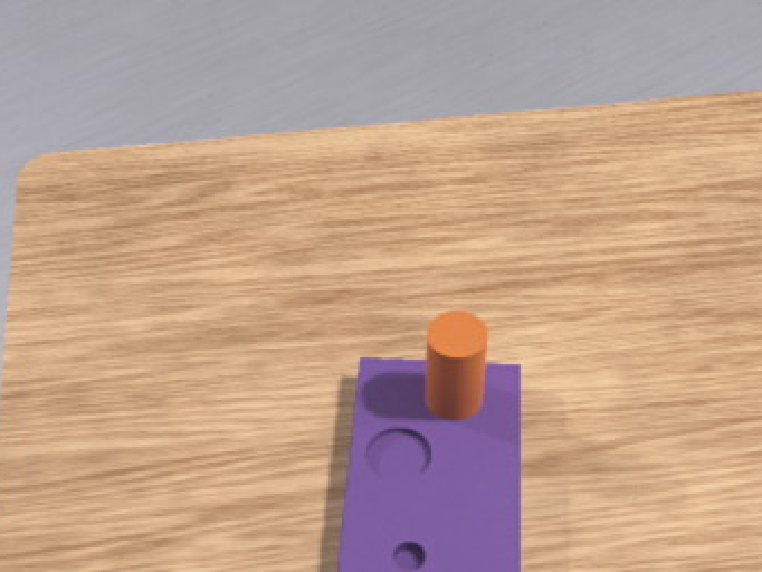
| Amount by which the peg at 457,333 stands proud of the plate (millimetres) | 40 mm |
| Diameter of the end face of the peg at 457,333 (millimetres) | 23 mm |
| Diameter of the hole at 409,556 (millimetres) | 12 mm |
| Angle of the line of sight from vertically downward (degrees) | 42 deg |
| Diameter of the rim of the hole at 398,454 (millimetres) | 26 mm |
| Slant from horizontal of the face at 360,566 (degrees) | 0 deg |
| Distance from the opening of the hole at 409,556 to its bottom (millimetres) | 6 mm |
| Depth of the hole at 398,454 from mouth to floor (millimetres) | 4 mm |
